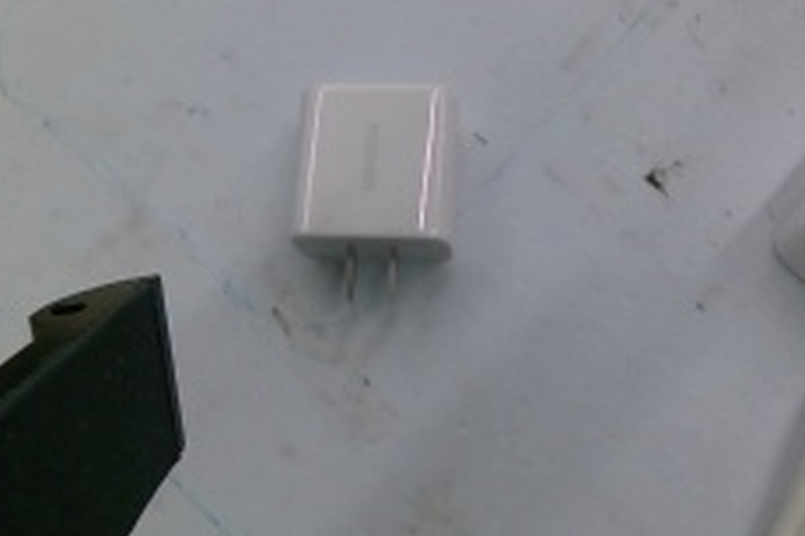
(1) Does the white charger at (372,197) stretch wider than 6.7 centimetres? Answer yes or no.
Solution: No
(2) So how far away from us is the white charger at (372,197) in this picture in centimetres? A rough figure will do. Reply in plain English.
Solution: About 22 centimetres from the camera.
